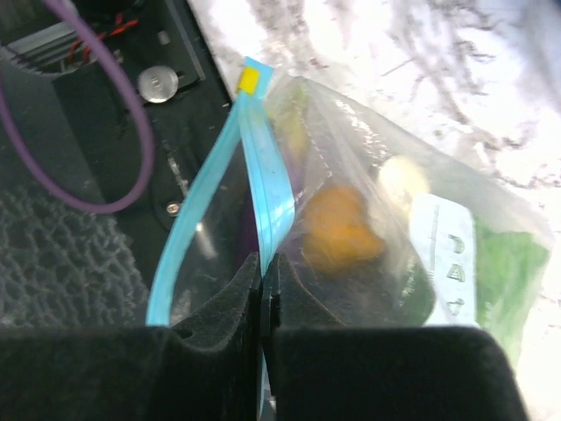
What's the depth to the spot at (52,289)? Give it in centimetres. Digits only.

30.9

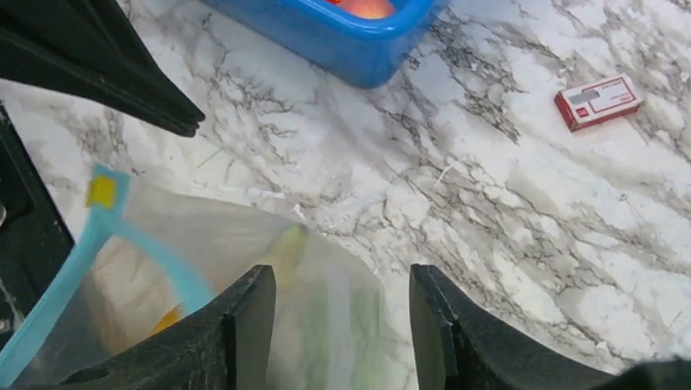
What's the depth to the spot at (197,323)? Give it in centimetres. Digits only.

9.8

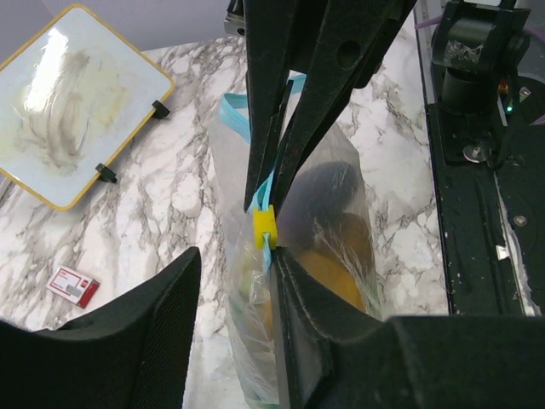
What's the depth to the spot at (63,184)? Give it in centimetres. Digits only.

54.6

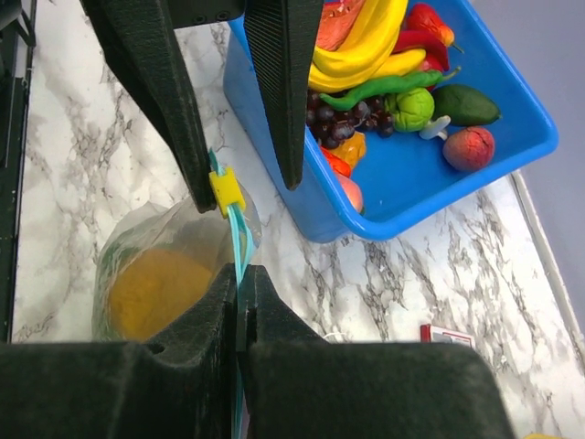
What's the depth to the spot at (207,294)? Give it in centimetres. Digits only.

10.8

